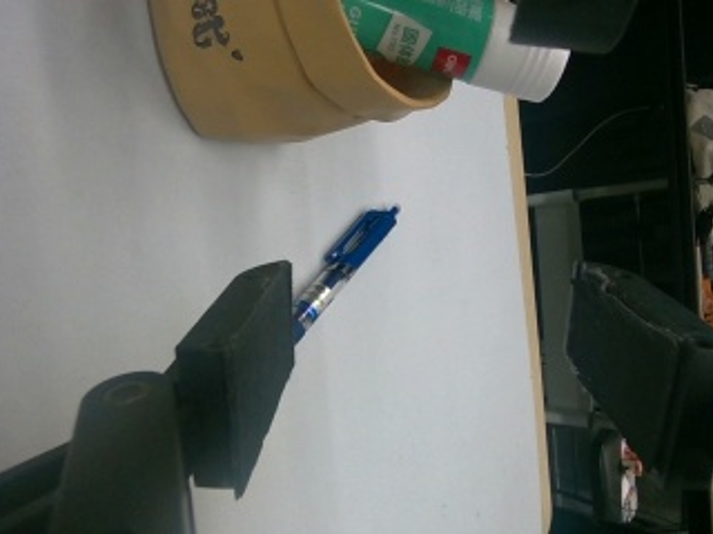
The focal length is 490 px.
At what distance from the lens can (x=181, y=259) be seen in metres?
0.165

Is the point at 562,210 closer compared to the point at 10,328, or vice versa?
the point at 10,328

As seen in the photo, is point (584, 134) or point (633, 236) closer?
point (633, 236)

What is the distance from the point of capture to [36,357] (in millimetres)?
131

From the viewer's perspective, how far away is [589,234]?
1.516m

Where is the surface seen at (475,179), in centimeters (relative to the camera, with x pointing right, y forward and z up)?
(8.8, 35.0, 6.4)

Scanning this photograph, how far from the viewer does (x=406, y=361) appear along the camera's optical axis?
0.264 meters

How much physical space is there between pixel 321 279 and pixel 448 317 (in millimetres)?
122

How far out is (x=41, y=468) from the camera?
0.065 meters

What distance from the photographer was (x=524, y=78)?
0.144m

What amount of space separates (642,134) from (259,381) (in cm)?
164.4

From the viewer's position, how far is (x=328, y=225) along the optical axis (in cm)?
22.2

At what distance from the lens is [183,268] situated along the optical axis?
0.544 ft

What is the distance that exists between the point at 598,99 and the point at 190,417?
1.724 meters

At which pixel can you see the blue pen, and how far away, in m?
[346, 268], 0.218 m

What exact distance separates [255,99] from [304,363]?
10.9 centimetres

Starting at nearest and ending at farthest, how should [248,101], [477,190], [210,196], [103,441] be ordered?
[103,441] < [248,101] < [210,196] < [477,190]

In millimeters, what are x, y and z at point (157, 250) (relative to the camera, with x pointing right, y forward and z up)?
(-63, 159, 5)
